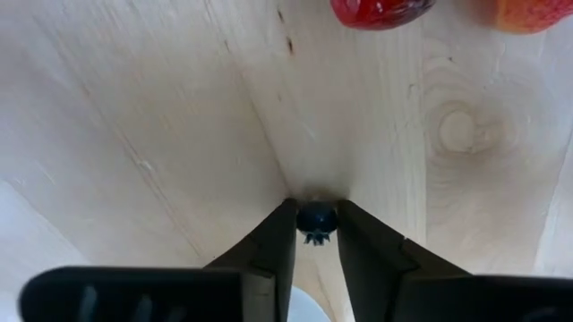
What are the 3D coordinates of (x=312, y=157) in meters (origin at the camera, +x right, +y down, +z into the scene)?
(0.008, -0.002, 0.099)

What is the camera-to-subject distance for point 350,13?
6.6 cm

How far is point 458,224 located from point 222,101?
103mm

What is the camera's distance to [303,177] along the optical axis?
10.3 cm

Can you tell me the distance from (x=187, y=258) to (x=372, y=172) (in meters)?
0.084

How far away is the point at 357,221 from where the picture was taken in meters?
0.085

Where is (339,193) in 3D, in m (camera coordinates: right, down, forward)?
(0.019, 0.011, 0.107)

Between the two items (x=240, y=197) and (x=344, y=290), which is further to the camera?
(x=344, y=290)

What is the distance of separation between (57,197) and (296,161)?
8.8 cm

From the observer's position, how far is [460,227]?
0.385 feet

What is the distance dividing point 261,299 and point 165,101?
2.59 inches

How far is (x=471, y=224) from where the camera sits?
0.116m

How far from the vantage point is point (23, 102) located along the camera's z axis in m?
0.087

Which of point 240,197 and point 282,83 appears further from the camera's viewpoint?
point 240,197

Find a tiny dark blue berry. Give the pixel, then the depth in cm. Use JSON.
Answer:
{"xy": [315, 218], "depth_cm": 10.1}

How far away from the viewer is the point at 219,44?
0.079 meters

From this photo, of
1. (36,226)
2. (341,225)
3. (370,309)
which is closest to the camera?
(370,309)

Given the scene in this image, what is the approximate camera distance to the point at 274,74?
84 millimetres
